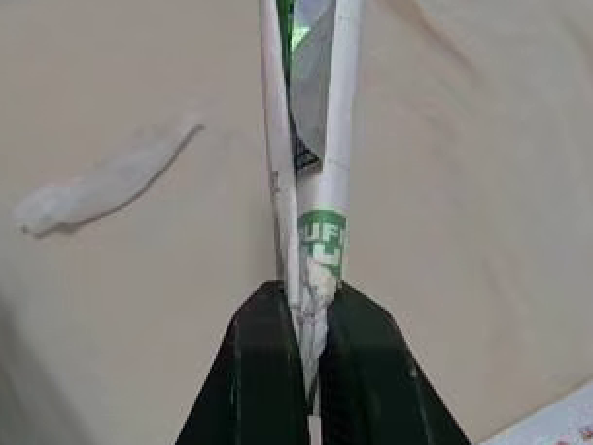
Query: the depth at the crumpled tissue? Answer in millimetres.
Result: 480 mm
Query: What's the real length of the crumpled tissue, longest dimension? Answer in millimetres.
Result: 107 mm
